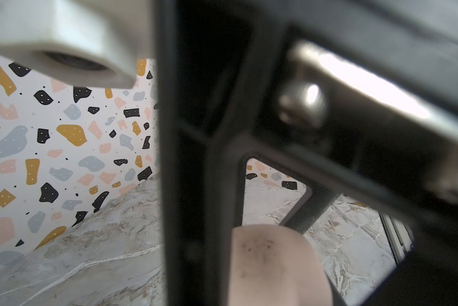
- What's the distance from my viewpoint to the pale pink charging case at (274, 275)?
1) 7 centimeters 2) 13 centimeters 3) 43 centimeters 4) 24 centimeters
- 1)
